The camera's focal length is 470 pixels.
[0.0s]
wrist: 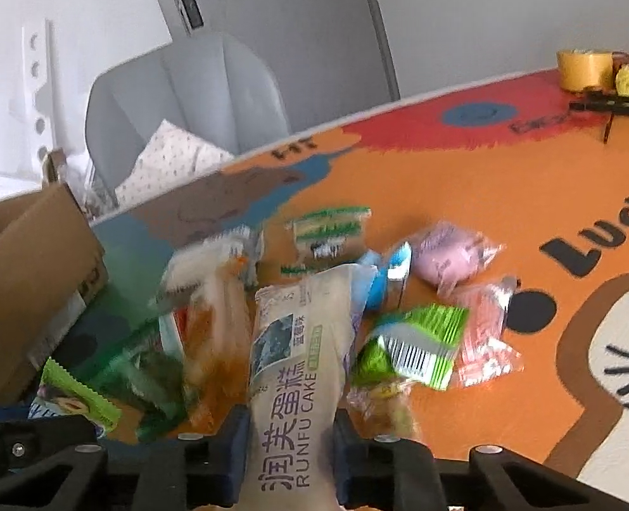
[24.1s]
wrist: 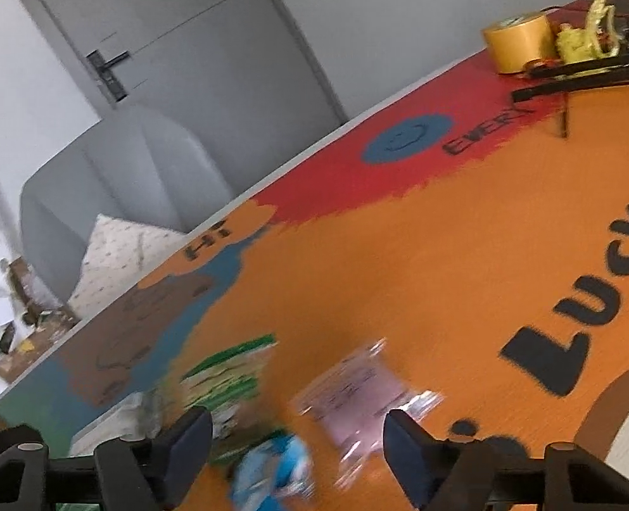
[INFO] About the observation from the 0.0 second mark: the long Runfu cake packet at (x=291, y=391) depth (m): 0.13
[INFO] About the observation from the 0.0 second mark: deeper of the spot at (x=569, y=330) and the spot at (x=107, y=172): spot at (x=107, y=172)
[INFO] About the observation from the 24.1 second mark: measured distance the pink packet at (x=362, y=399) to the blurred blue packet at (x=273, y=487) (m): 0.05
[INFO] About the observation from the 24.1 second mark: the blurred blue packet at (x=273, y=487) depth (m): 0.16
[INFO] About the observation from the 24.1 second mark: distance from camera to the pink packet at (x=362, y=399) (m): 0.18
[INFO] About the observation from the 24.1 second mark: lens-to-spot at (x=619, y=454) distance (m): 0.13
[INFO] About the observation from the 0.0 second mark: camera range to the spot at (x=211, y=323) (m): 0.23
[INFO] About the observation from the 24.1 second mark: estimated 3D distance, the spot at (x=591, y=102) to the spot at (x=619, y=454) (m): 0.30
